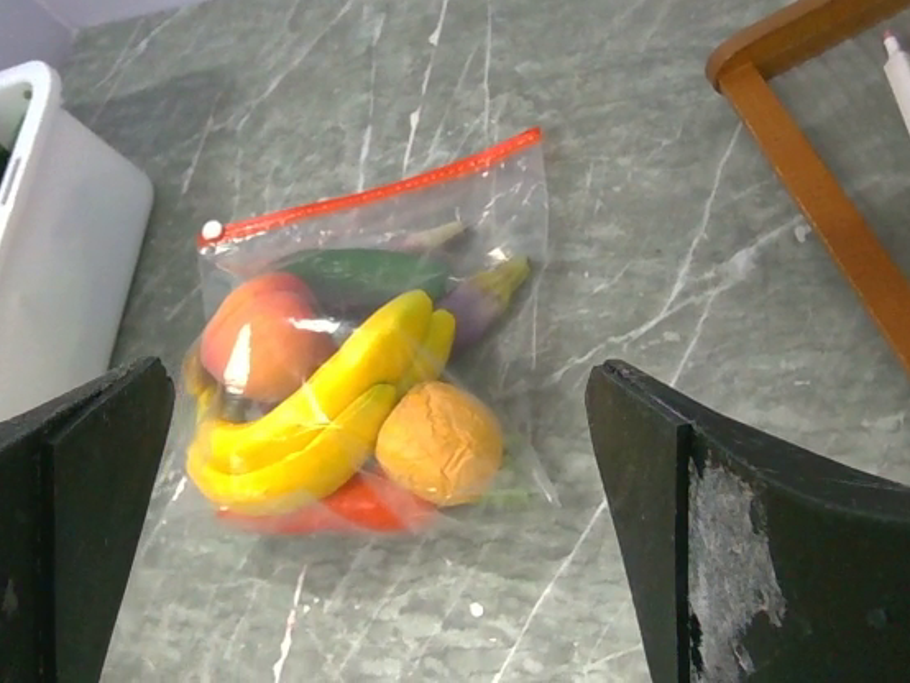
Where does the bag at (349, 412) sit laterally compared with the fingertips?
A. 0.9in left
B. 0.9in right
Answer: A. 0.9in left
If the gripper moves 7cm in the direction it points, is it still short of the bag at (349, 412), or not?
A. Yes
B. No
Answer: A. Yes
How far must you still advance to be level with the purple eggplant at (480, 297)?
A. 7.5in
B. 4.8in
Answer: A. 7.5in
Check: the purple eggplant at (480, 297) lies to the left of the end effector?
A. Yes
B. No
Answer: B. No
